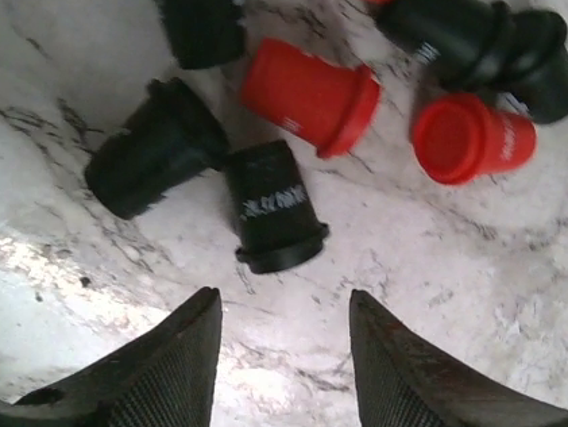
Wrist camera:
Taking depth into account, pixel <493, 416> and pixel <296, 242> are 0.122 m apart.
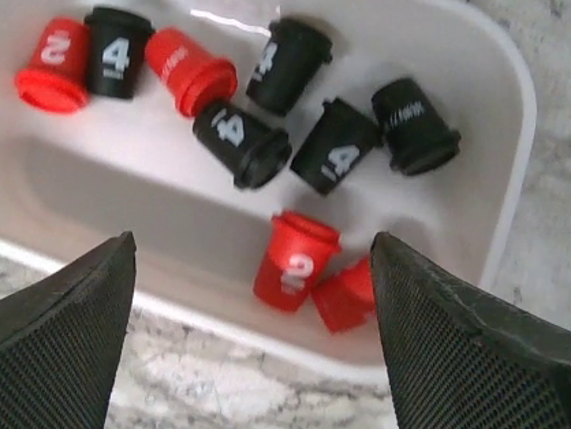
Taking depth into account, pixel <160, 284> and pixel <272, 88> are 0.107 m apart.
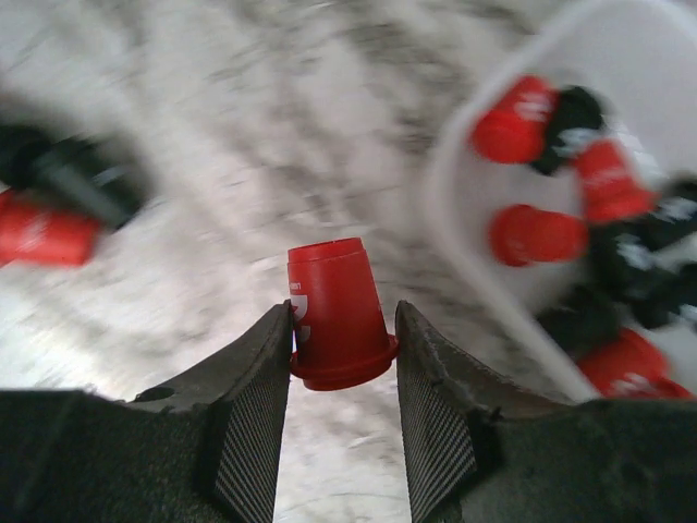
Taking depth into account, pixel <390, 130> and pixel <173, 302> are 0.154 m apart.
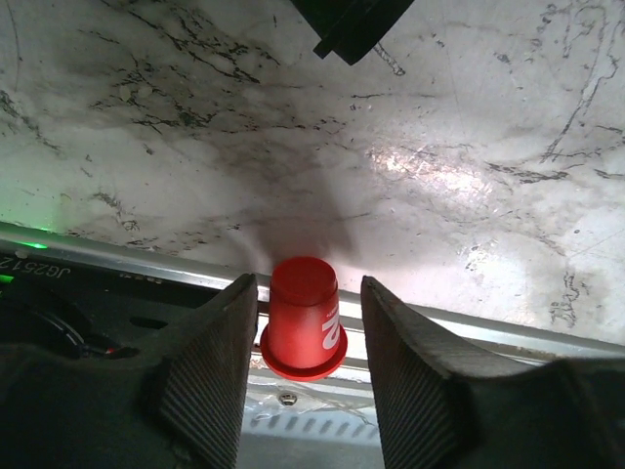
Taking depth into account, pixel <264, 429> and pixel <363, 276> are 0.143 m apart.
